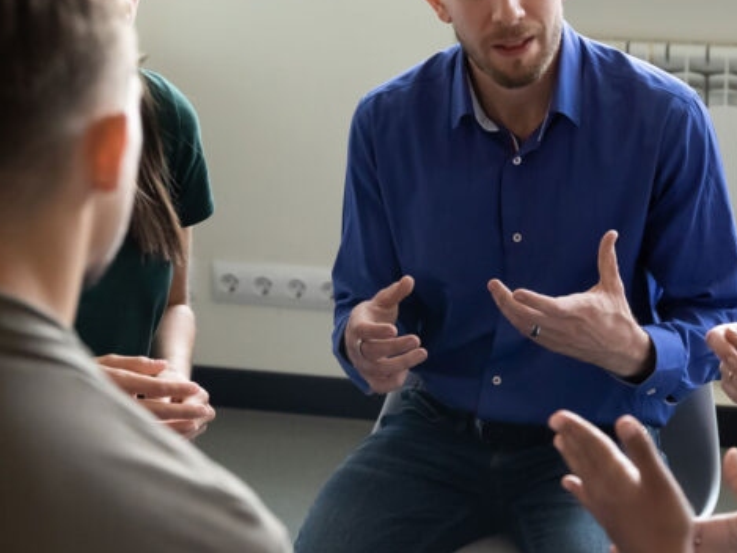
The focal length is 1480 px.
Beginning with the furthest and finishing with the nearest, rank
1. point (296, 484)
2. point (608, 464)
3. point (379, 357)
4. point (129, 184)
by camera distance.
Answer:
1. point (296, 484)
2. point (379, 357)
3. point (608, 464)
4. point (129, 184)

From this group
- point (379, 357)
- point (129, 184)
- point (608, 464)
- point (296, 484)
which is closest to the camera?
point (129, 184)

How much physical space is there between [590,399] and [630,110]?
1.39 ft

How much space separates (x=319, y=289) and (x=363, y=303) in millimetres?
1530

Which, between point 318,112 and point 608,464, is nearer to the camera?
point 608,464

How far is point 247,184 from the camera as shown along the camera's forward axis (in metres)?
3.57

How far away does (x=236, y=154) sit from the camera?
140 inches

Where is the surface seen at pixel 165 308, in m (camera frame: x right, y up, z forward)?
(-0.29, -0.05, 2.18)

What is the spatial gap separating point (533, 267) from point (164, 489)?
1322mm

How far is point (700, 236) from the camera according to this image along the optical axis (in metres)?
2.11

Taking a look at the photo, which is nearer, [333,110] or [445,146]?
[445,146]

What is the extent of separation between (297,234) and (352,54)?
461 mm

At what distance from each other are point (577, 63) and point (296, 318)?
1.61 metres

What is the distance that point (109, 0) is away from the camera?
0.94 m

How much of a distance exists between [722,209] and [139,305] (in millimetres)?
840

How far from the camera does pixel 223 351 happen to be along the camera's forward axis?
12.3 feet

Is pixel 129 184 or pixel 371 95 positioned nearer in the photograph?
pixel 129 184

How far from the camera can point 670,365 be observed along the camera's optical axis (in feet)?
6.46

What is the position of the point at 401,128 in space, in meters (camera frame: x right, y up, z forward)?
(0.05, 0.22, 2.22)

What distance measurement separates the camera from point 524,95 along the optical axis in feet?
7.17

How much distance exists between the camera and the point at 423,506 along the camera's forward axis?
2015mm

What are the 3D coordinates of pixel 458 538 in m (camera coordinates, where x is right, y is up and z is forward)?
(0.12, -0.35, 2.00)

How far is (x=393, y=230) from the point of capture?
88.0 inches
